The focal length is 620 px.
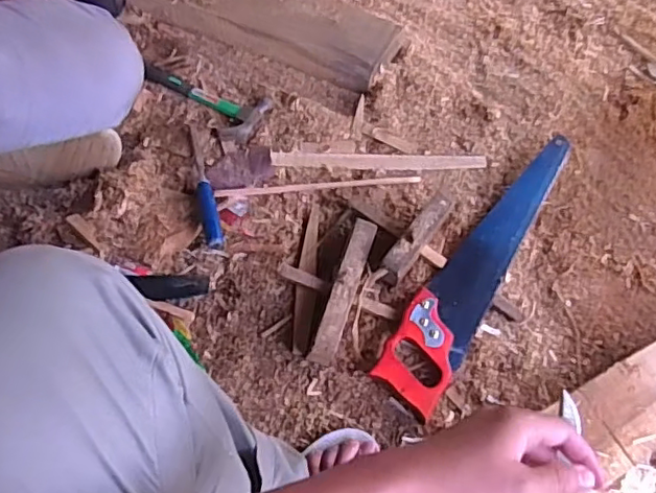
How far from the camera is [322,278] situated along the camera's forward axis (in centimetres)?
83.0

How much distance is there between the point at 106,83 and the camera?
2.531ft

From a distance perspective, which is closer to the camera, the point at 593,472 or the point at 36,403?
the point at 36,403

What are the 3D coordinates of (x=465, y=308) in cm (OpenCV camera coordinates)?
(17.4, 7.9, 79.3)

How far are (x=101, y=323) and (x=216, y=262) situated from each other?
456mm

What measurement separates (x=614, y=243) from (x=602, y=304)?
9.5 cm

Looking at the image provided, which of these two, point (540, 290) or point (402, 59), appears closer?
point (540, 290)

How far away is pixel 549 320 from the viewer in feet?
2.63

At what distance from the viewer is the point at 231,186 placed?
0.89m

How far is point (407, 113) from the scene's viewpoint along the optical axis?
3.126 ft

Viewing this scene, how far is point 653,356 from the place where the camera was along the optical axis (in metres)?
0.72

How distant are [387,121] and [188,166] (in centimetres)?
30.3

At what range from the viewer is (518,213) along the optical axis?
84.8 centimetres

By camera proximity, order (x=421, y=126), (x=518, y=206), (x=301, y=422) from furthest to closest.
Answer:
(x=421, y=126)
(x=518, y=206)
(x=301, y=422)

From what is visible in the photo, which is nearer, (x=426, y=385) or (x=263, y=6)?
(x=426, y=385)

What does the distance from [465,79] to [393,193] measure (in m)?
0.26

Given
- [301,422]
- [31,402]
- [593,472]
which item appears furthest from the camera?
[301,422]

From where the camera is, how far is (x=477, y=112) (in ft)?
3.12

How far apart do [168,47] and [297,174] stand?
322 millimetres

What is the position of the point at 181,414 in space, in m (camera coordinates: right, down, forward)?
(-0.099, 0.113, 0.421)

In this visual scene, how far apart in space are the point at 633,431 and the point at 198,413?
1.631ft

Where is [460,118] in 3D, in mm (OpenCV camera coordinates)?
(201, -194, 950)

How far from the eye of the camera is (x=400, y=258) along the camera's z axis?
2.539ft
